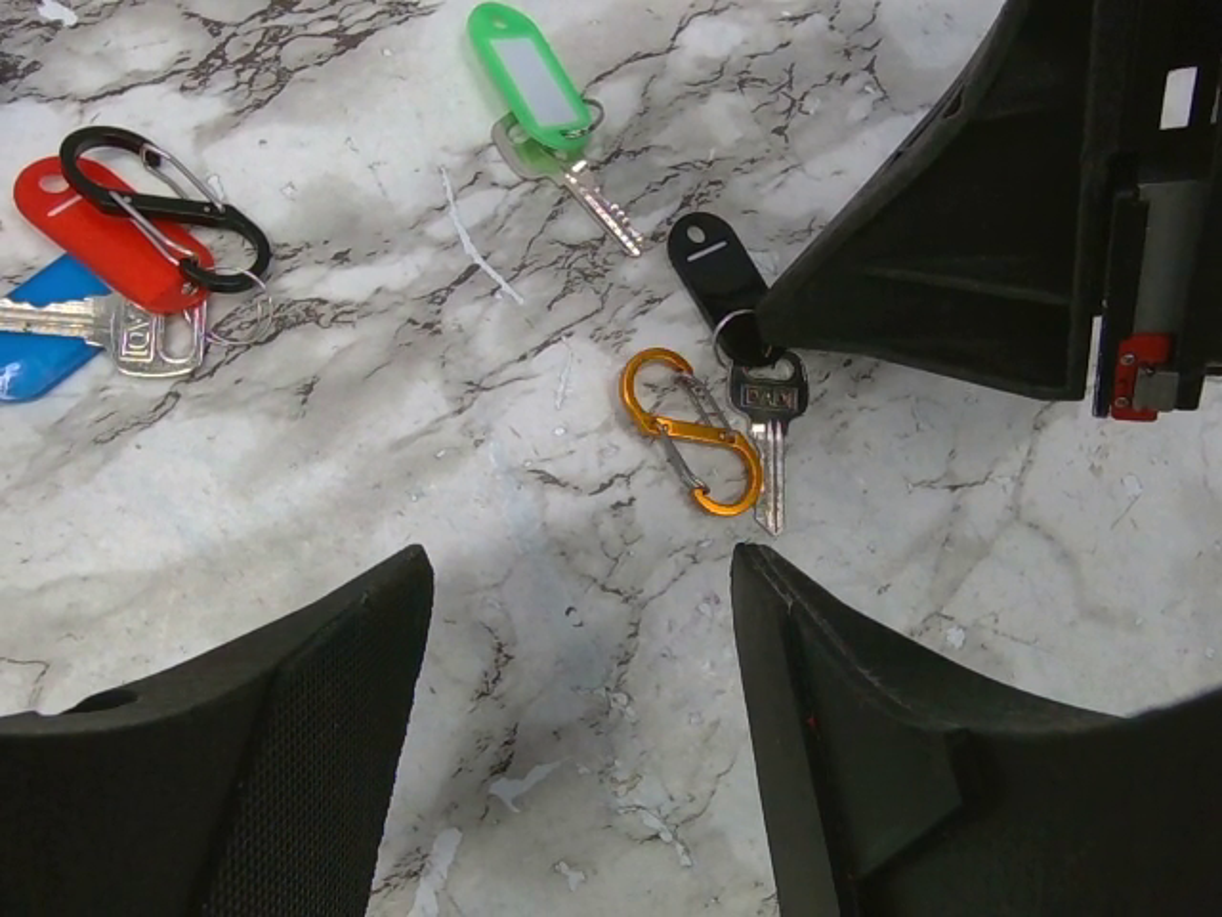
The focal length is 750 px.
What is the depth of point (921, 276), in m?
0.163
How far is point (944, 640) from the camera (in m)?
0.217
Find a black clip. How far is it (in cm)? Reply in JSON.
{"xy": [146, 209], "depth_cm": 17.4}
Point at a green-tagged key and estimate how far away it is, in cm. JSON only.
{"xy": [527, 75], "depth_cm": 20.4}
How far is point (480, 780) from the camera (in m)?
0.183
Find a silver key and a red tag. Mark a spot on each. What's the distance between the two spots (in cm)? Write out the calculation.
Silver key: at (527, 157), depth: about 20.5 cm
Red tag: at (107, 243), depth: about 17.2 cm
Difference in the image plane: about 9.9 cm
Depth difference = 20.5 - 17.2 = 3.3 cm
Distance = sqrt(difference in the image plane^2 + depth difference^2) = sqrt(9.9^2 + 3.3^2) = 10.4 cm
